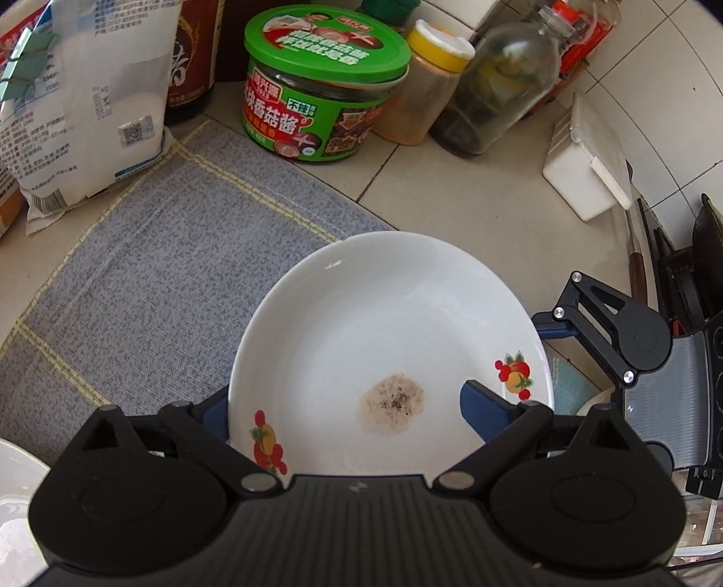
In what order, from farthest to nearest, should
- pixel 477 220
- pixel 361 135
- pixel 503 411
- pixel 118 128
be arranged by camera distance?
pixel 477 220 > pixel 361 135 > pixel 118 128 > pixel 503 411

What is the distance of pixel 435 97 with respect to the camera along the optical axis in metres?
0.214

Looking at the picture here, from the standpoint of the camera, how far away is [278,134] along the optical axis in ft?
0.614

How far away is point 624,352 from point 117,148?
0.312 m

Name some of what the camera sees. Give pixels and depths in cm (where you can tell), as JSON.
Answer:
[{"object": "tiled desk", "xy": [452, 193], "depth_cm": 25.5}, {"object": "grey woven mat", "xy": [158, 270], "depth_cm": 15.4}, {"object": "clipped bag", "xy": [86, 99]}, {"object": "glass bottle", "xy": [502, 86]}, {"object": "yellow-capped shaker", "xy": [424, 86], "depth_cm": 20.3}, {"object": "white plate", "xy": [384, 316], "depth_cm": 17.4}]

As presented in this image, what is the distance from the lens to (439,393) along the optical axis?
6.99 inches

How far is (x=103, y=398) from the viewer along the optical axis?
0.406ft

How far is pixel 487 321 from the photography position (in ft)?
0.616

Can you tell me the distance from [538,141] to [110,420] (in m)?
0.505

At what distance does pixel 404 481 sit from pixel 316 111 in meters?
0.183

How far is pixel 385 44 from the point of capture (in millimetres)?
165

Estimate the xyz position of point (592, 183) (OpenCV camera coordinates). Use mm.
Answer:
(261, -133, 292)

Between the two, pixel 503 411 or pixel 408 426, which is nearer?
pixel 503 411

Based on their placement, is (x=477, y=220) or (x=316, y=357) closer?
(x=316, y=357)

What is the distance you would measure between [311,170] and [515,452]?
202 millimetres

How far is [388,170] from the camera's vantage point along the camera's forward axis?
238mm

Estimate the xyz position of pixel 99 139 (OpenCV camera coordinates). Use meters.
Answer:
(-0.134, -0.085, 0.120)

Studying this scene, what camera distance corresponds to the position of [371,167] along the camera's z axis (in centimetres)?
23.3
